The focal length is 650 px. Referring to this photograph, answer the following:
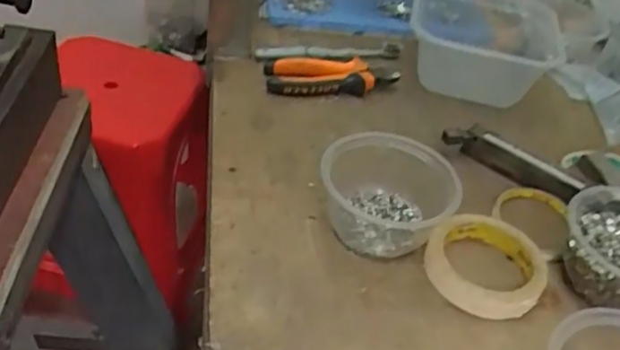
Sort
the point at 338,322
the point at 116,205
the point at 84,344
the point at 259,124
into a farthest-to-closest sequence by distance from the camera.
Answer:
the point at 84,344
the point at 116,205
the point at 259,124
the point at 338,322

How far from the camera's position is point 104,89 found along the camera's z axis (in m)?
1.096

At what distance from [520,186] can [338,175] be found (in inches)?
7.95

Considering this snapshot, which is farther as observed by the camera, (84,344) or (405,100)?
(84,344)

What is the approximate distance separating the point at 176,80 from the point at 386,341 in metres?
0.764

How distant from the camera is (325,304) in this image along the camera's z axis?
498 millimetres

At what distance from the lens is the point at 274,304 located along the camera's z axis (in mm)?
488

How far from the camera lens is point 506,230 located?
0.565m

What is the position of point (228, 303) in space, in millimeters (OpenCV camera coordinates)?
(-61, 95, 484)

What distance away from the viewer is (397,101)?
2.361 ft

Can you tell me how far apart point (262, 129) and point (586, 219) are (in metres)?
0.306

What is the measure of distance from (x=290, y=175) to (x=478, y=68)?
0.263 meters

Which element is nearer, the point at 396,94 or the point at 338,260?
the point at 338,260

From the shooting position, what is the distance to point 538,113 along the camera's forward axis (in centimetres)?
75.3

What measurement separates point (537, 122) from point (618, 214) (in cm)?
20.3

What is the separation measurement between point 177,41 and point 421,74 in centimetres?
96.4

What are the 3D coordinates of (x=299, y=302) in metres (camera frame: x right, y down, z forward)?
(-0.008, 0.097, 0.494)

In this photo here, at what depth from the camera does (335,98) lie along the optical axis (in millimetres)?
695

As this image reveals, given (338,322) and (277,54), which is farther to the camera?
(277,54)

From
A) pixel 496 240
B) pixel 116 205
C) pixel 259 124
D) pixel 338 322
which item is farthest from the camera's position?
pixel 116 205

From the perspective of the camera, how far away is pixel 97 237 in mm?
824

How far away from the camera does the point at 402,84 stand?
732mm

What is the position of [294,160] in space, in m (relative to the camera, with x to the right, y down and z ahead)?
(-0.015, -0.014, 0.616)
